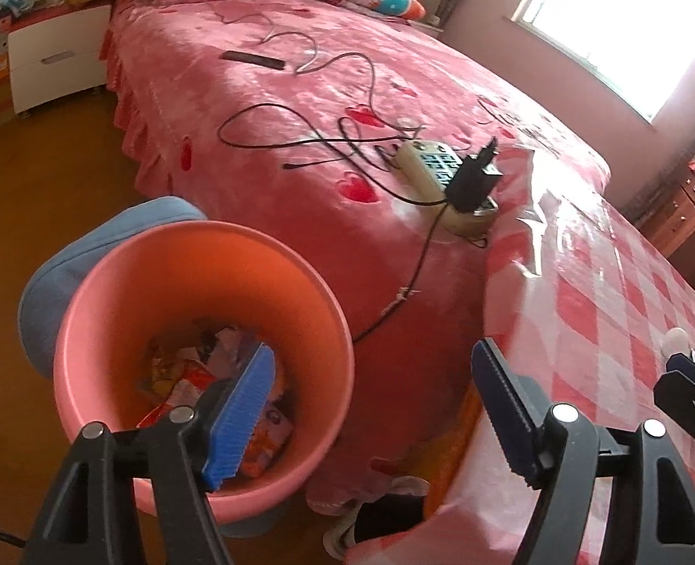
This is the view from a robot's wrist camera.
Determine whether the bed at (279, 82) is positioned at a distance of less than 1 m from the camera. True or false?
True
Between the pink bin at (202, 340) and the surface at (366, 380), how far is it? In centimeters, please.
Close to 18.8 cm.
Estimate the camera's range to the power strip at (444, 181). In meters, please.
That's 0.428 m.
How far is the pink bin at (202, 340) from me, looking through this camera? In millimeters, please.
Close to 354 mm.
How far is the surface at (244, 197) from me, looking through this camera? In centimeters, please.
About 39.4 cm from the camera.
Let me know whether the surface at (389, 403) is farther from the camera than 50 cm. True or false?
False
